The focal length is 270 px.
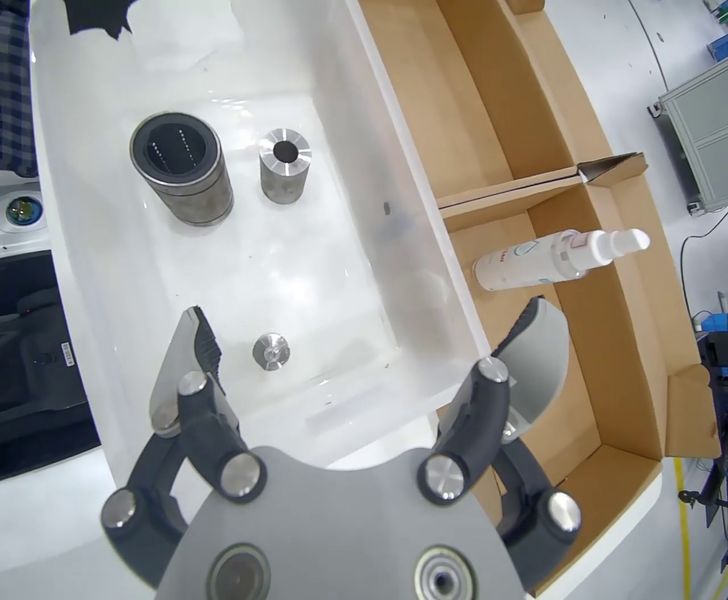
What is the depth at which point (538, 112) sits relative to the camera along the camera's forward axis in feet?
0.897

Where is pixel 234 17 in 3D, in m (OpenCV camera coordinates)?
(-0.082, -0.188, 0.177)

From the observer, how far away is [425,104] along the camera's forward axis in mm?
298

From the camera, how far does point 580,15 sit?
5.383 ft

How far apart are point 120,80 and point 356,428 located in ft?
0.964

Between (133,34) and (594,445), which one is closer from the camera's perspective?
(133,34)

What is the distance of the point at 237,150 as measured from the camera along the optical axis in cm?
23.8

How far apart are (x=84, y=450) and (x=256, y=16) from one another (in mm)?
562

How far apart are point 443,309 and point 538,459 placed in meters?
0.245

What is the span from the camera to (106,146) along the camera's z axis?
0.204 m

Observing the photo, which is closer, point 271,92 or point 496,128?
point 271,92

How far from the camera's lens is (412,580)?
0.140ft

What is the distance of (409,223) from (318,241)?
0.299 feet

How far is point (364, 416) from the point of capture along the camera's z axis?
0.543 ft

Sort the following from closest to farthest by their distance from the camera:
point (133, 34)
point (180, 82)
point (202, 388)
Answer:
point (202, 388)
point (133, 34)
point (180, 82)

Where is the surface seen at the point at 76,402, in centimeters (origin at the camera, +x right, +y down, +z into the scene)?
(-45.6, 19.0, 42.1)

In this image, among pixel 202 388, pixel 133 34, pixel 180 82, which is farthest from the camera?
pixel 180 82

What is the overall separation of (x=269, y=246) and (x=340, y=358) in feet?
0.379

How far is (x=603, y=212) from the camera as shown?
0.891ft

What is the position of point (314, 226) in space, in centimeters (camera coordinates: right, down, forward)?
(-3.6, -5.6, 24.9)

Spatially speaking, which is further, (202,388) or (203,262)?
(203,262)

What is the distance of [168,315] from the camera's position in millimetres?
206

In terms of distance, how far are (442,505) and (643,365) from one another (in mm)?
353
